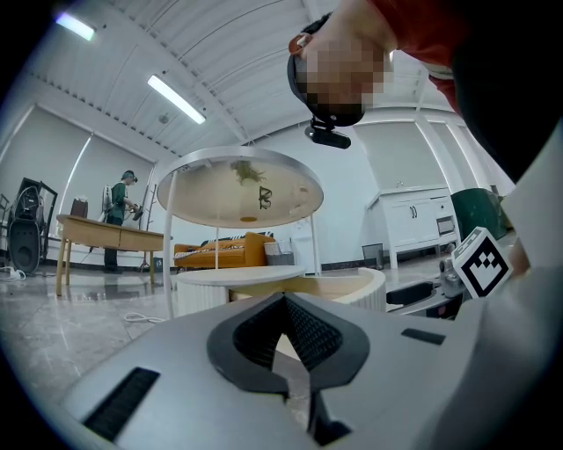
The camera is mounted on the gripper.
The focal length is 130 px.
depth to the point at (x=340, y=173):
1.92 m
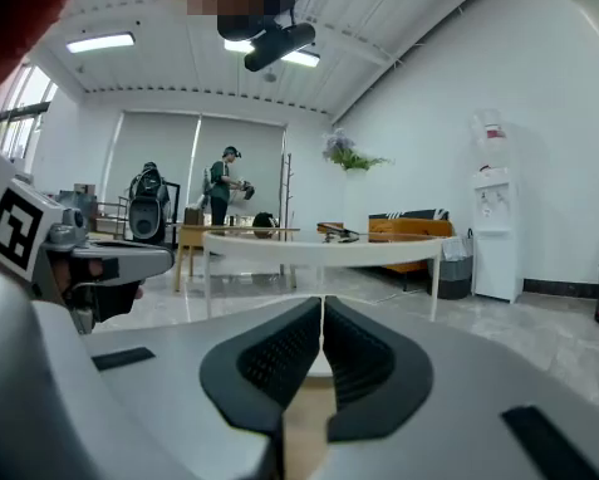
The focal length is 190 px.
depth to the point at (x=369, y=70):
2.08 m
